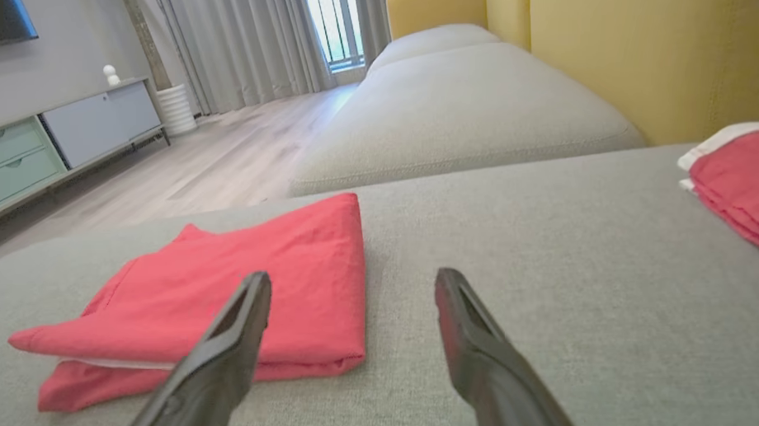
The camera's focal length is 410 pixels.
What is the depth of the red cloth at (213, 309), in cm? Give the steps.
True size ≈ 22.2 cm
Endpoints: (20, 349), (364, 279)
Size in pixels = √((364 − 20)² + (349 − 279)²) = 351 px
Depth = focal length × true size ÷ size in pixels = 410 × 22.2 ÷ 351 = 25.9 cm
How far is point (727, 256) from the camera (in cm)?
23.2
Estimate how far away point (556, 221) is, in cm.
29.9
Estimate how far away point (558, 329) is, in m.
0.214
